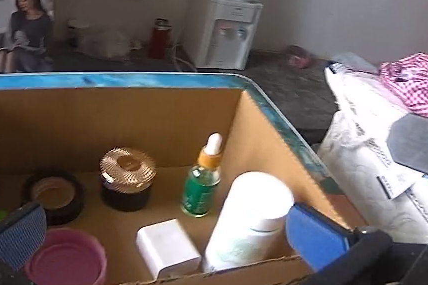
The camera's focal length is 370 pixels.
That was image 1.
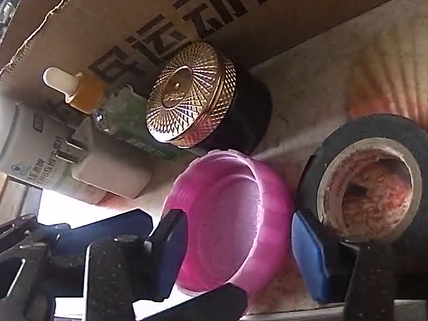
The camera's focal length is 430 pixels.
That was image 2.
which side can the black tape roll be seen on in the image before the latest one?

left

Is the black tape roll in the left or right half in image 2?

right

